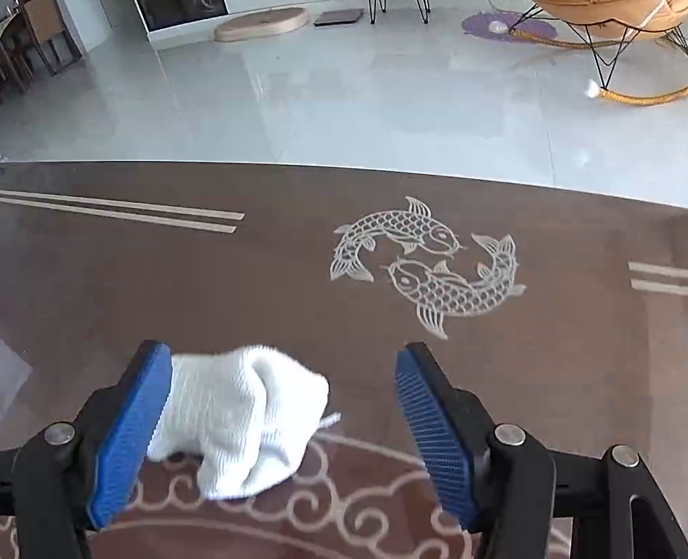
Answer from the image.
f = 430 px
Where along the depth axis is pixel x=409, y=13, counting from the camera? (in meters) Estimated at 2.06 m.
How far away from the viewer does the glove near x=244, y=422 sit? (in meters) Approximately 0.15 m.
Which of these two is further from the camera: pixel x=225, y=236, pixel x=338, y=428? Pixel x=225, y=236.
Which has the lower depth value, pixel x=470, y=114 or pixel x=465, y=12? Pixel x=470, y=114 sits closer.
